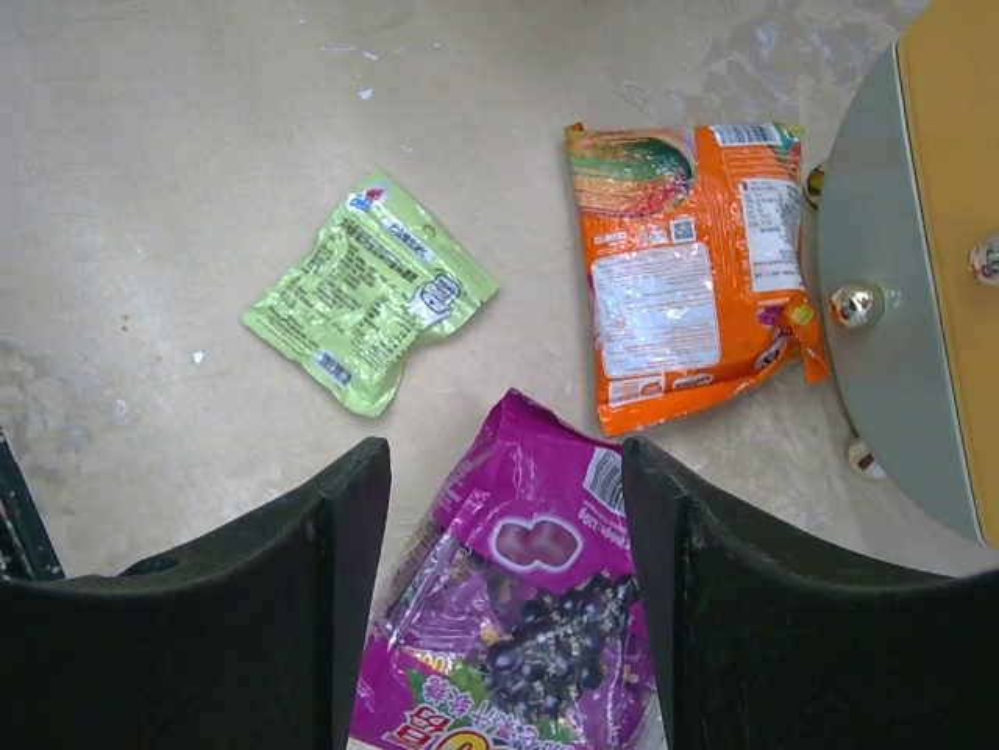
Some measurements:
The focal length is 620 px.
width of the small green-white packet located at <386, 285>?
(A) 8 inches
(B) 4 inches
(B) 4 inches
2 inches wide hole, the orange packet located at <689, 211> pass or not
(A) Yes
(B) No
(B) No
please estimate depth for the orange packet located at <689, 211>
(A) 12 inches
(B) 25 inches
(A) 12 inches
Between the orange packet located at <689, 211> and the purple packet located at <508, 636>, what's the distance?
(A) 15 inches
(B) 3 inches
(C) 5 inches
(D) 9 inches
(D) 9 inches
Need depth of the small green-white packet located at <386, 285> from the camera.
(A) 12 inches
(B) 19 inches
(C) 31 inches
(A) 12 inches
